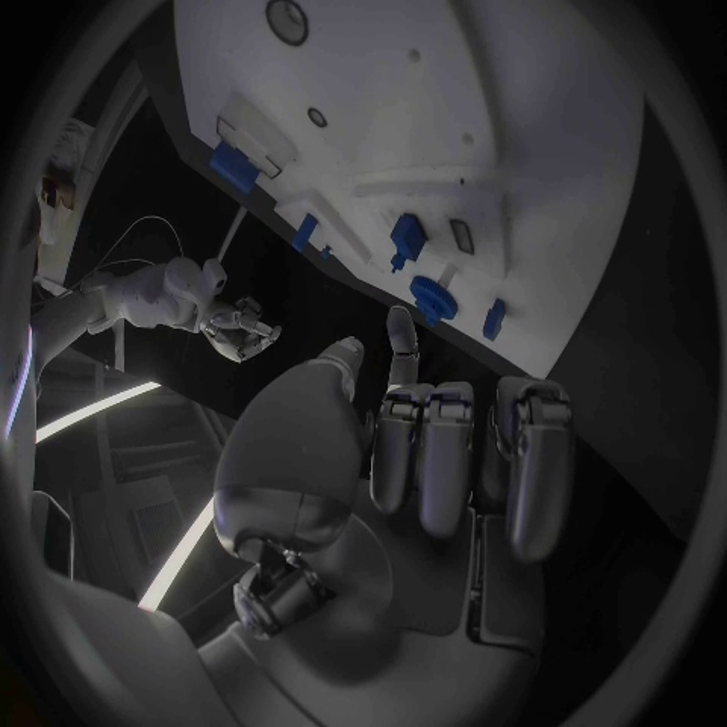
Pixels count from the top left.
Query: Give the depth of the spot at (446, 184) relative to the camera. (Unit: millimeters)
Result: 88 mm
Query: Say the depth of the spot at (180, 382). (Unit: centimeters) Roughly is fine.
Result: 78 cm
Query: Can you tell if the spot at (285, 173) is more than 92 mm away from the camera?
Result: Yes
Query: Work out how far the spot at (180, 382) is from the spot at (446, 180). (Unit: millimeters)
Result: 1203 mm
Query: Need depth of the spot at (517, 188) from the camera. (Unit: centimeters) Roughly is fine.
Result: 6 cm
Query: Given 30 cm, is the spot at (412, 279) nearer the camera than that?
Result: Yes
